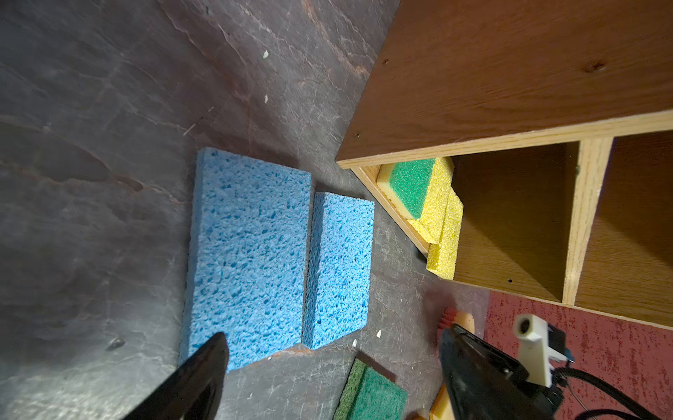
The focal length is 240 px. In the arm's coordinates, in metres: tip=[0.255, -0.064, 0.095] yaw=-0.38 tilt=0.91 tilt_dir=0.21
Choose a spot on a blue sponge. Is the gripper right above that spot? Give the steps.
Blue sponge: pixel (244, 299)
Going straight down, the gripper lands at: (242, 297)
Error right in the image ~ 0.001 m
Error up in the image ~ -0.001 m
Image right, in the arm's axes = (cos(yaw), sin(yaw)) = (cos(-0.38), sin(-0.38)) = (0.929, -0.371)
Image up, in the arm's axes = (-sin(yaw), cos(yaw)) = (0.371, 0.929)
Move = error right * image right + error up * image up = 0.001 * (0.929, -0.371) + (-0.001) * (0.371, 0.929) = (0.001, -0.001) m
Goal = tip + move = (0.255, -0.064) + (0.001, -0.001) = (0.256, -0.065) m
Distance to move = sqrt(0.001**2 + (-0.001)**2) = 0.001 m
Lined up (within 0.02 m)? 0.001 < 0.02, so yes
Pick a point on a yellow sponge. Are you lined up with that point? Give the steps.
Yellow sponge: pixel (442, 252)
Going straight down, the gripper lands at: (242, 297)
Error right in the image ~ 0.290 m
Error up in the image ~ -0.012 m (measured parallel to the ground, though from here the point appears above the landing spot)
Image right, in the arm's axes = (cos(yaw), sin(yaw)) = (cos(-0.38), sin(-0.38)) = (0.929, -0.371)
Image up, in the arm's axes = (-sin(yaw), cos(yaw)) = (0.371, 0.929)
Move = error right * image right + error up * image up = 0.290 * (0.929, -0.371) + (-0.012) * (0.371, 0.929) = (0.265, -0.119) m
Goal = tip + move = (0.255, -0.064) + (0.265, -0.119) = (0.520, -0.183) m
Distance to move = sqrt(0.265**2 + (-0.119)**2) = 0.290 m
Lined up (within 0.02 m)? 0.290 >= 0.02, so no
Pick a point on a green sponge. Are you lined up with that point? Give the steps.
Green sponge: pixel (403, 180)
Going straight down, the gripper lands at: (242, 297)
Error right in the image ~ 0.157 m
Error up in the image ~ 0.077 m
Image right, in the arm's axes = (cos(yaw), sin(yaw)) = (cos(-0.38), sin(-0.38)) = (0.929, -0.371)
Image up, in the arm's axes = (-sin(yaw), cos(yaw)) = (0.371, 0.929)
Move = error right * image right + error up * image up = 0.157 * (0.929, -0.371) + 0.077 * (0.371, 0.929) = (0.174, 0.013) m
Goal = tip + move = (0.255, -0.064) + (0.174, 0.013) = (0.429, -0.051) m
Distance to move = sqrt(0.174**2 + 0.013**2) = 0.174 m
Lined up (within 0.02 m)? 0.174 >= 0.02, so no
